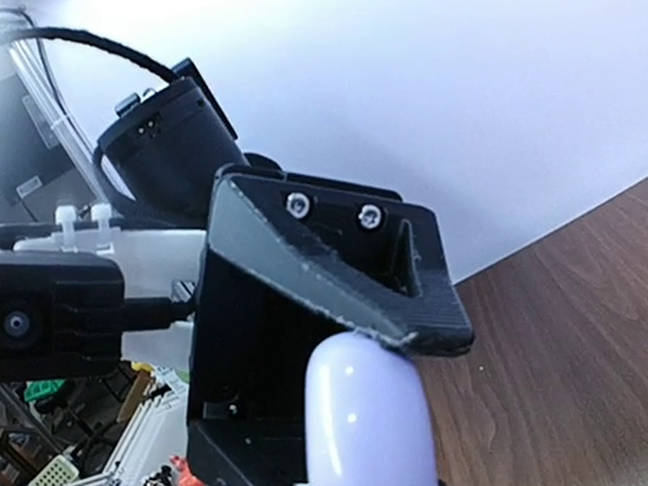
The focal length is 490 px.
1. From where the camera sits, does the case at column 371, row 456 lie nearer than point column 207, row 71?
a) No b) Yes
b)
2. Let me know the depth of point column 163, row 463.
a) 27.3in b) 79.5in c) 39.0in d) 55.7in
a)
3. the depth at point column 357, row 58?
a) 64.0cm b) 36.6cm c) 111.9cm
a)
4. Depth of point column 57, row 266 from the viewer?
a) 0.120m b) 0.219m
a)
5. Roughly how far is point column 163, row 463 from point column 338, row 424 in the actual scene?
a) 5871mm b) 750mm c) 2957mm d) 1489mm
b)
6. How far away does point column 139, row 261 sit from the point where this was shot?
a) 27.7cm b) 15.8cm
b)
